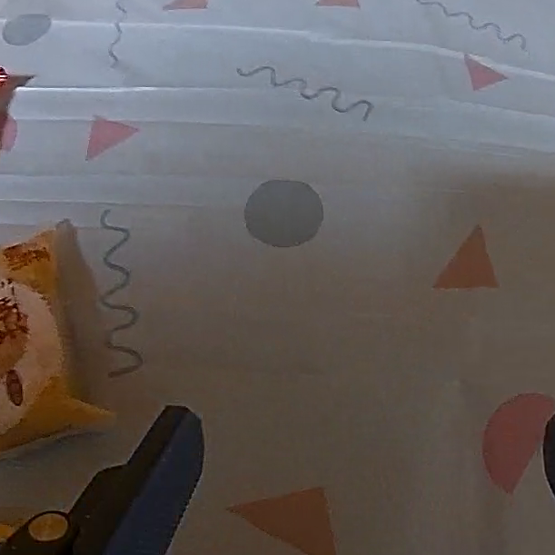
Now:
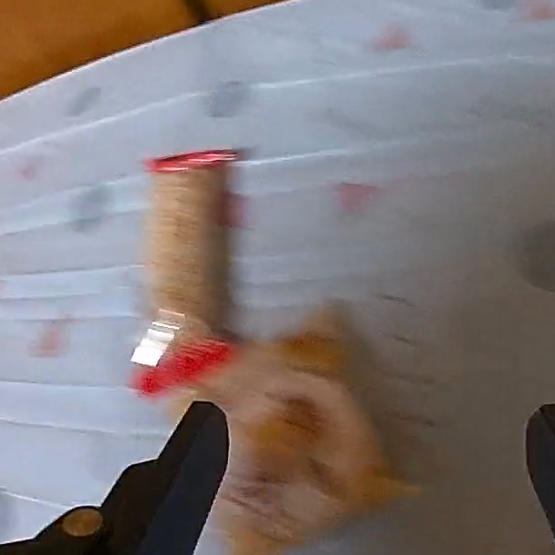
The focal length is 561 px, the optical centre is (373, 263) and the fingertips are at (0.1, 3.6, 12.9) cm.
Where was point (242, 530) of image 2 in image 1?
out of view
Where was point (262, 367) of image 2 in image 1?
out of view
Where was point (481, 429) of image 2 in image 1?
[177, 368]
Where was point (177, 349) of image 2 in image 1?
out of view
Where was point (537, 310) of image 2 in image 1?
[254, 262]
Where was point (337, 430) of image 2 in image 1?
[36, 343]
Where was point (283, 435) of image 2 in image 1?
out of view
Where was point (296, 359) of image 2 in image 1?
[12, 270]
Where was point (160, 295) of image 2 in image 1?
out of view
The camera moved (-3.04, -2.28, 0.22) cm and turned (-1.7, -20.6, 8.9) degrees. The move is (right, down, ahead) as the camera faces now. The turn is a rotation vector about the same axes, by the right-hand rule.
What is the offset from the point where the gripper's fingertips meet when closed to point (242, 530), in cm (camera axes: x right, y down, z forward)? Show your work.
Match in image 1: out of view, so can't triangulate
Depth by eye: about 16.1 cm
Right of the camera: about -4.2 cm
Down from the camera: about 8.5 cm
Offset = (right, down, depth) - fingertips = (-4.2, 8.5, 16.1) - (0.1, 3.6, 12.9) = (-4.3, 4.9, 3.2) cm
If I closed now, would that point be between the fingertips? no
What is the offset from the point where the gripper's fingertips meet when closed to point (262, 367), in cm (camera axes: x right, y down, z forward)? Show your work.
Match in image 1: out of view, so can't triangulate
Depth by eye: about 19.9 cm
Right of the camera: about -4.1 cm
Down from the camera: about 3.8 cm
Offset = (right, down, depth) - fingertips = (-4.1, 3.8, 19.9) - (0.1, 3.6, 12.9) = (-4.2, 0.2, 7.0) cm
If I closed now, would that point be between the fingertips? no
